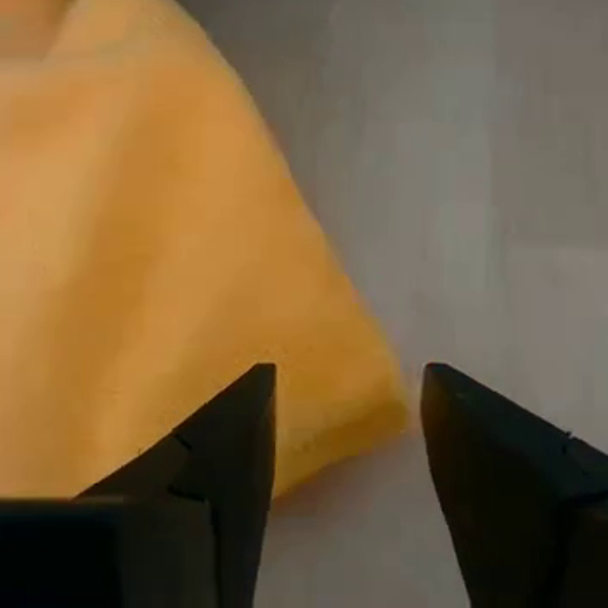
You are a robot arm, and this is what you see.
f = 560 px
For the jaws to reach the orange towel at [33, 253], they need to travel 79mm to the left, 17mm up and 45mm forward.
